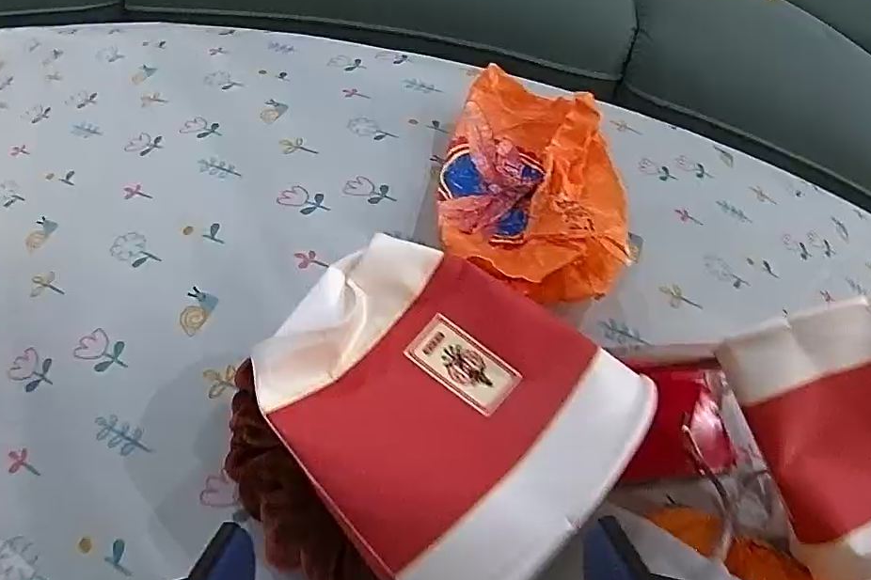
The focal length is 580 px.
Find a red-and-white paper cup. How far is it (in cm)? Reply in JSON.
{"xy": [463, 429], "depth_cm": 13.5}
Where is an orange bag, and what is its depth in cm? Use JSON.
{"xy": [531, 204], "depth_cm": 24.2}
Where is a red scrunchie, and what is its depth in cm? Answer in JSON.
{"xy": [301, 535], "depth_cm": 14.6}
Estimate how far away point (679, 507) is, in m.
0.183
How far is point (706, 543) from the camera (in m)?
0.153
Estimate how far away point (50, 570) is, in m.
0.147
